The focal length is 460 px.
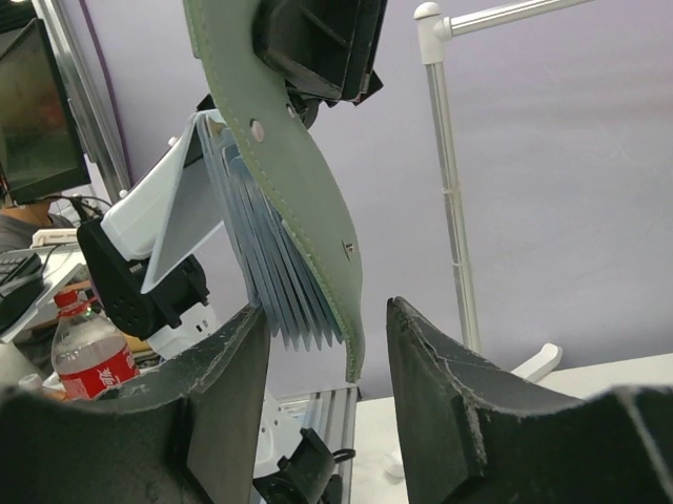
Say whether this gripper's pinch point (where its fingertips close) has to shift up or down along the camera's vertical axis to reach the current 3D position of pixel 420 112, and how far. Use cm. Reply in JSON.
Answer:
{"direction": "up", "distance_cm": 22.4}

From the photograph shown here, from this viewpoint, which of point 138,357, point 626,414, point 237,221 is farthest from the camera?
point 138,357

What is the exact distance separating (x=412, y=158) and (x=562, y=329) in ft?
1.268

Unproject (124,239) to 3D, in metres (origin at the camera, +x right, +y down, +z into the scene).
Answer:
(-0.202, -0.011, 0.430)

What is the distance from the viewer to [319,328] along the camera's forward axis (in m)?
0.156

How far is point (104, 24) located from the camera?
67.8 cm

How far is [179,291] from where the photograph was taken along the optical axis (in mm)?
475

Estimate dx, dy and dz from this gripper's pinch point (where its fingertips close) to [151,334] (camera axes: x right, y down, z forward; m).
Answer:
(-0.184, 0.066, 0.307)

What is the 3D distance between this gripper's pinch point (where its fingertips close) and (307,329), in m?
0.014

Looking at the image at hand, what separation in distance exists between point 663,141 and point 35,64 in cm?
87.0

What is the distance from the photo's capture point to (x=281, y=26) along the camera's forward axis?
15.9cm

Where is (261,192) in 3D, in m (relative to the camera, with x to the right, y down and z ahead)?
(-0.025, -0.019, 0.149)

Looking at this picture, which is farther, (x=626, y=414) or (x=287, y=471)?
(x=287, y=471)

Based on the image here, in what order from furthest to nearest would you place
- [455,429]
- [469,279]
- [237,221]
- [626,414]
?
[469,279], [237,221], [455,429], [626,414]

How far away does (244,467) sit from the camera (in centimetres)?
10.0

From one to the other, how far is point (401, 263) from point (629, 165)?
36.8cm

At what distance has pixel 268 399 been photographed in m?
0.507

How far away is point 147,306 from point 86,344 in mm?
299

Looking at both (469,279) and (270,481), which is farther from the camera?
(469,279)

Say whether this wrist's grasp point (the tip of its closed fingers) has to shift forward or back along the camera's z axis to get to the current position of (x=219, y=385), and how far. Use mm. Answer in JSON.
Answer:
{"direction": "back", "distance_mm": 67}

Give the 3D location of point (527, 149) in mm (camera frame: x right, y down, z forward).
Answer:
(286, -153, 680)

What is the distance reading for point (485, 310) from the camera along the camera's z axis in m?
0.769

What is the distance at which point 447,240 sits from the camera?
734 millimetres

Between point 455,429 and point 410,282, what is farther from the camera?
point 410,282

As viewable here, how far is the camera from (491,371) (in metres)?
0.087

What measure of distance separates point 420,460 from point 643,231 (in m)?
0.768

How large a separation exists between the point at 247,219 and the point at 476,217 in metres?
0.624
